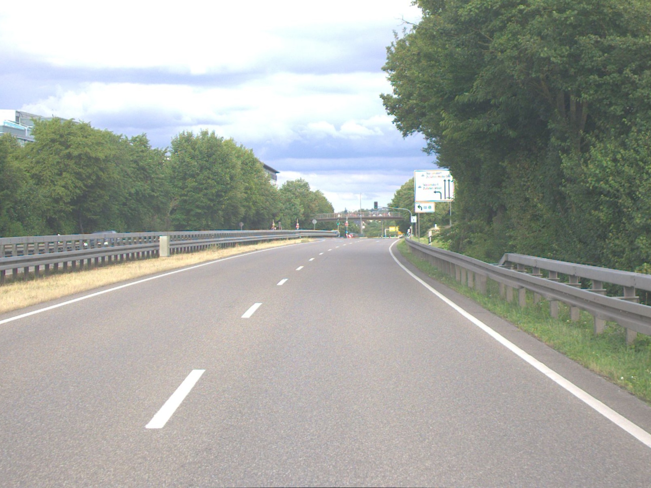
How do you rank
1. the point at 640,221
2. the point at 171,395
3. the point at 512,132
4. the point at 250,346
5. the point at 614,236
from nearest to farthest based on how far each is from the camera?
1. the point at 171,395
2. the point at 250,346
3. the point at 640,221
4. the point at 614,236
5. the point at 512,132

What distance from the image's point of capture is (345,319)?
2150 cm

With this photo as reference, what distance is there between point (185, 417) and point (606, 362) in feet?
17.9

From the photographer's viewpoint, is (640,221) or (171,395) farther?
(640,221)

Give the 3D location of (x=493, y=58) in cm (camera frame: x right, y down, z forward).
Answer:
(400, -439, 3320)

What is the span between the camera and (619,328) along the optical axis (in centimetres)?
1859

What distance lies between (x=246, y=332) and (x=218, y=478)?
10.6 m

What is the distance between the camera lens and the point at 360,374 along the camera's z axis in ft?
45.4

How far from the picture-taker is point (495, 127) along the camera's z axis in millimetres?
34354

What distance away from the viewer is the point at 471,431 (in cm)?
1015

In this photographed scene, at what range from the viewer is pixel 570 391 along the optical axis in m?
12.6

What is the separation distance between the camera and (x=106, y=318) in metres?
21.3

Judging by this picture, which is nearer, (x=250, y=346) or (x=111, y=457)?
(x=111, y=457)

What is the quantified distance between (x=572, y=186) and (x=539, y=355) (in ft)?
58.0

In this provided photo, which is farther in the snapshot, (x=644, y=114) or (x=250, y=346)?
(x=644, y=114)

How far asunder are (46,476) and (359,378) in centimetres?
551

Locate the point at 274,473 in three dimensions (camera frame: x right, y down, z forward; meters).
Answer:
(-0.31, 1.39, 8.51)

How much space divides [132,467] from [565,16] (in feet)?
63.7

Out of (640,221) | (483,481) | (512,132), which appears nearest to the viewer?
(483,481)

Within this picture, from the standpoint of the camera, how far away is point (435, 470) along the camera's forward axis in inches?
337

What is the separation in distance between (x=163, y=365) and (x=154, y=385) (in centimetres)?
176

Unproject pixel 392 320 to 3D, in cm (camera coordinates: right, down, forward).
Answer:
(101, 116, 2130)

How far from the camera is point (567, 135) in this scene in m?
32.5
